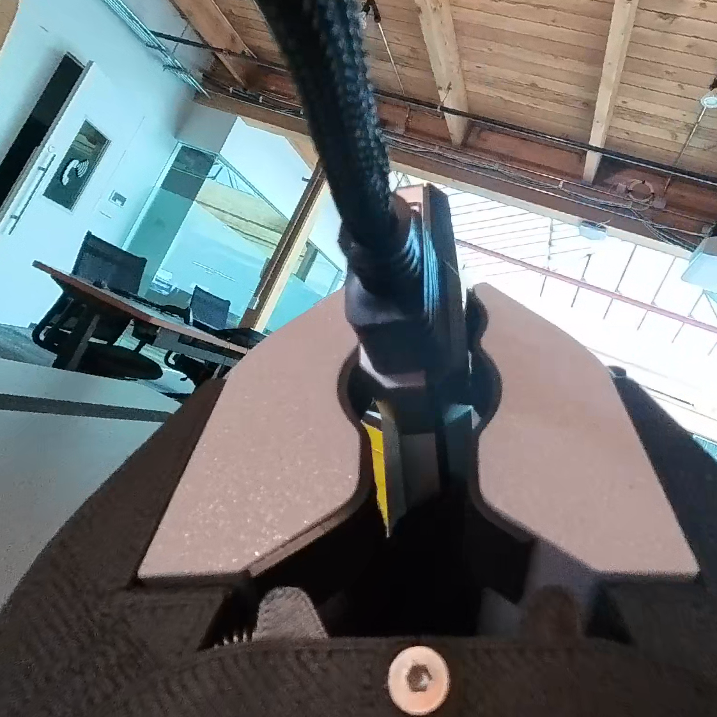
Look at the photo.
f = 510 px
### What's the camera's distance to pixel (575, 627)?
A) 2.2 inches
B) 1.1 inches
A)

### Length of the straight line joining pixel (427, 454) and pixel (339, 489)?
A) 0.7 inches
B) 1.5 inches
B)

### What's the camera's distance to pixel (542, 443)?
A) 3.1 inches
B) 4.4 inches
A)

